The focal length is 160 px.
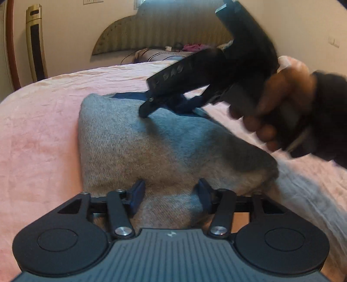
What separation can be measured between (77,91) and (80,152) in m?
0.30

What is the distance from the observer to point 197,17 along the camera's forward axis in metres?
1.27

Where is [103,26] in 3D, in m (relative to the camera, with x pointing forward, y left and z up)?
(0.971, 0.565, 0.966)

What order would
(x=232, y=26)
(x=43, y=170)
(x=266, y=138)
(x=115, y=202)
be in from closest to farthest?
(x=115, y=202), (x=232, y=26), (x=266, y=138), (x=43, y=170)

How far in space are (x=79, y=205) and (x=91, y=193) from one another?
0.04 m

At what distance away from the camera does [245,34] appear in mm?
105

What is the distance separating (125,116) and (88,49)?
128.2 centimetres

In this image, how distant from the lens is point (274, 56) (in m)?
0.11

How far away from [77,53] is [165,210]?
142.1 centimetres

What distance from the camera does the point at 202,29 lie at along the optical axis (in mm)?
1372

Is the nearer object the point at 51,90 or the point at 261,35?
the point at 261,35

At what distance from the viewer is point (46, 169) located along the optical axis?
16.9cm

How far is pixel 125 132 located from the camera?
0.572ft

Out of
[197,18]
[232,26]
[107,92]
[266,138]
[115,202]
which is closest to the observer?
[115,202]

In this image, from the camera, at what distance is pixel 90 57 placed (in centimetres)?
108.7

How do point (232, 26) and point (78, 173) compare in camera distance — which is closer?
point (232, 26)

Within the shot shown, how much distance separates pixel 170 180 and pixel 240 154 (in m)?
0.09

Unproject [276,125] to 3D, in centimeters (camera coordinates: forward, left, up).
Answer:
(13.3, -10.1, 1.8)

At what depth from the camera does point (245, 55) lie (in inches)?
4.46

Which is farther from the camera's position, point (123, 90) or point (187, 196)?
point (123, 90)

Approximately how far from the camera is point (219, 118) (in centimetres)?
29.5

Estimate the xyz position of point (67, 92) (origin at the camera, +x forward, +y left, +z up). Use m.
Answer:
(0.368, 0.291, 0.143)

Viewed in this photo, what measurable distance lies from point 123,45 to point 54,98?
1096 millimetres
